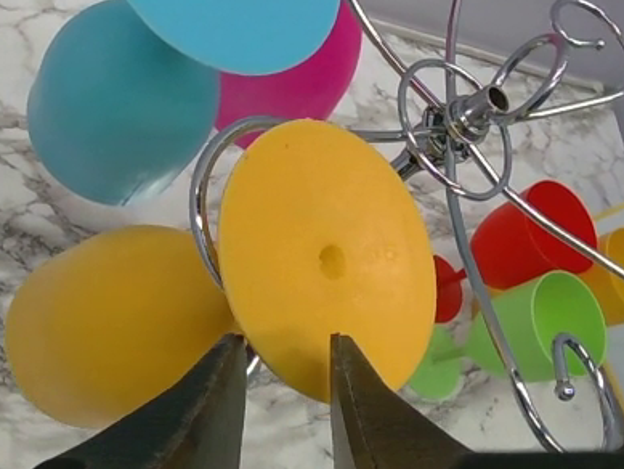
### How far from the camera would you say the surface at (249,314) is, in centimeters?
14.2 centimeters

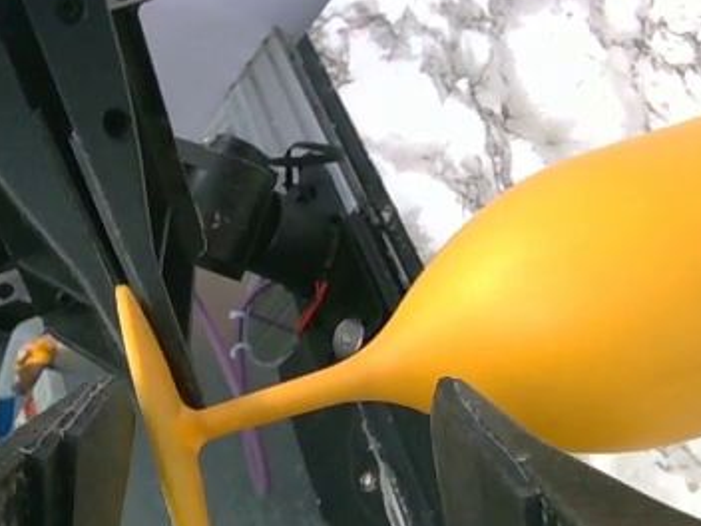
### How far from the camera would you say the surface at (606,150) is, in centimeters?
20.0 centimeters

